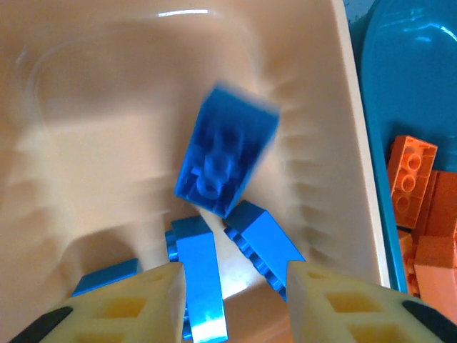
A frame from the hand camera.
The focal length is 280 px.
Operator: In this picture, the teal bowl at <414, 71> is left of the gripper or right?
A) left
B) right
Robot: B) right
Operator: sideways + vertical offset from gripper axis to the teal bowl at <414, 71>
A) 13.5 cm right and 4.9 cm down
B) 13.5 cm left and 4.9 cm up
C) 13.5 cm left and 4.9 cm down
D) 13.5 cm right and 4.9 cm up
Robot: D) 13.5 cm right and 4.9 cm up
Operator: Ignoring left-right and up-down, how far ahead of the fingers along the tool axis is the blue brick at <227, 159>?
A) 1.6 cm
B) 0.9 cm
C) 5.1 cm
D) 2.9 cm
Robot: C) 5.1 cm
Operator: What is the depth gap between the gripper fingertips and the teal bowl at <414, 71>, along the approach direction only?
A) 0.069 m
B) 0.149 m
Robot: B) 0.149 m
